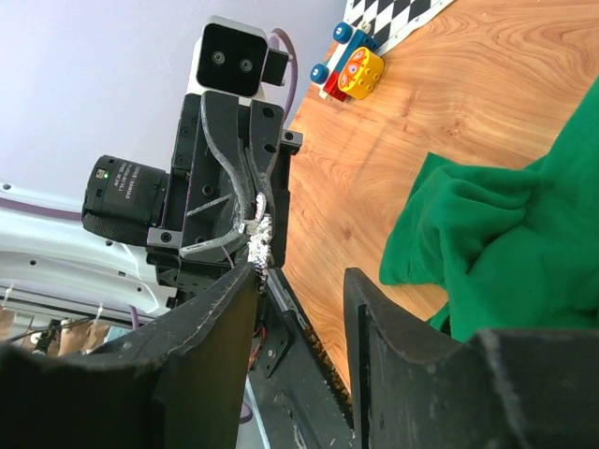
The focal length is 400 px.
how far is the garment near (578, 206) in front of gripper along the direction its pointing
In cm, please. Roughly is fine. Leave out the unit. 9
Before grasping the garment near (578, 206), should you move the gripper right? yes
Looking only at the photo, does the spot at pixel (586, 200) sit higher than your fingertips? yes
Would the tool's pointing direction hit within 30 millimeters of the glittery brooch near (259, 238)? yes
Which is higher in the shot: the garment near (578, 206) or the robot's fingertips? the garment near (578, 206)
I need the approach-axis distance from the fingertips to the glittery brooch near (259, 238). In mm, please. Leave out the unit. 8
